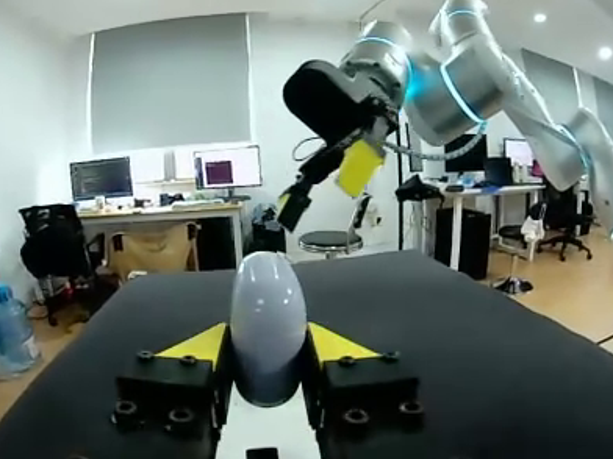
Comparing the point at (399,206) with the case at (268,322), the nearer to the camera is the case at (268,322).
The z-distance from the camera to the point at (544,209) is 1.93 metres.
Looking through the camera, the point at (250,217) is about 2.85 metres away.
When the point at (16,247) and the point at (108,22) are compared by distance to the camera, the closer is the point at (16,247).
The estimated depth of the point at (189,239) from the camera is 1.75 metres.
